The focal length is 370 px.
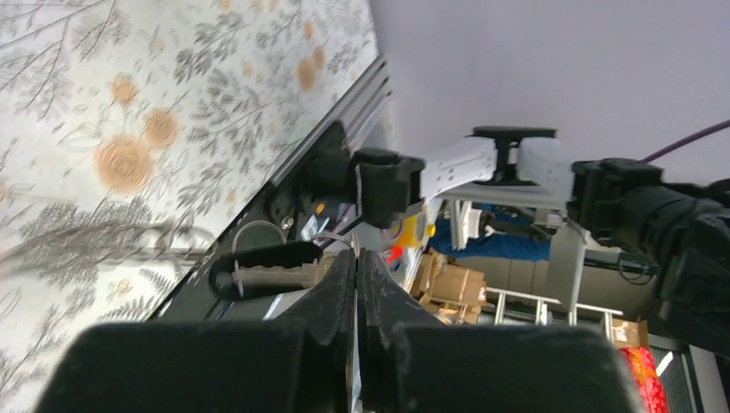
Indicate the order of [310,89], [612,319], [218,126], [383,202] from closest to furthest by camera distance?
[218,126], [383,202], [310,89], [612,319]

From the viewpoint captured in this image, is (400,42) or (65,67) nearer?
(65,67)

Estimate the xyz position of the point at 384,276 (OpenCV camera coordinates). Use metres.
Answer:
(0.005, 0.019, 0.108)

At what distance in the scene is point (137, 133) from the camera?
10.87 inches

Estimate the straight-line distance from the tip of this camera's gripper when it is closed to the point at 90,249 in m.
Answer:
0.217

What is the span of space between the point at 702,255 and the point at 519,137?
0.377 metres

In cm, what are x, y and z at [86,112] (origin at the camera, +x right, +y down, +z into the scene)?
(-18.7, -6.5, 24.4)

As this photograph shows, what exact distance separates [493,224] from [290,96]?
3.832 feet

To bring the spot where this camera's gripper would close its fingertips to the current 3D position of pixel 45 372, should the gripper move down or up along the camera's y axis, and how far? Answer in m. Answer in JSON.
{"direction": "down", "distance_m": 0.086}

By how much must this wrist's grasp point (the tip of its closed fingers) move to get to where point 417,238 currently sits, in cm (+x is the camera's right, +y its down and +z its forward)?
(11.8, 4.5, 69.2)

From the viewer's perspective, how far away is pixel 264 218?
417 millimetres

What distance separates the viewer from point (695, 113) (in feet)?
1.834

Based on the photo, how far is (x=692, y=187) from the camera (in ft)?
1.062

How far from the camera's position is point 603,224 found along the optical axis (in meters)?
0.354

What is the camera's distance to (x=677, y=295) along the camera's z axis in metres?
0.221

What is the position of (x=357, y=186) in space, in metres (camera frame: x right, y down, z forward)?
(-0.011, -0.028, 0.433)

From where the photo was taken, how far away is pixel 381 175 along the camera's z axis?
0.407 metres

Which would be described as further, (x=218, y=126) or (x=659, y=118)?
(x=659, y=118)

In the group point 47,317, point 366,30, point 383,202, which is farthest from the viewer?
point 366,30

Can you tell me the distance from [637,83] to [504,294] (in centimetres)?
427.3

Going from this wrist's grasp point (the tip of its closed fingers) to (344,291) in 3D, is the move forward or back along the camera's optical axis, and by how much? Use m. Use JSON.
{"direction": "back", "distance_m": 0.054}

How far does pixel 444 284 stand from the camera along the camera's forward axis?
4.082 meters

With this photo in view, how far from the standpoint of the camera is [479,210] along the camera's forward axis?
4.795 ft

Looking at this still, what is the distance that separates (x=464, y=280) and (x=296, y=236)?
3.901 metres

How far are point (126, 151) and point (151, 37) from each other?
0.089 meters

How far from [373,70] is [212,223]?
1.376ft

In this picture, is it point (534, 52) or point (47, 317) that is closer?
point (47, 317)
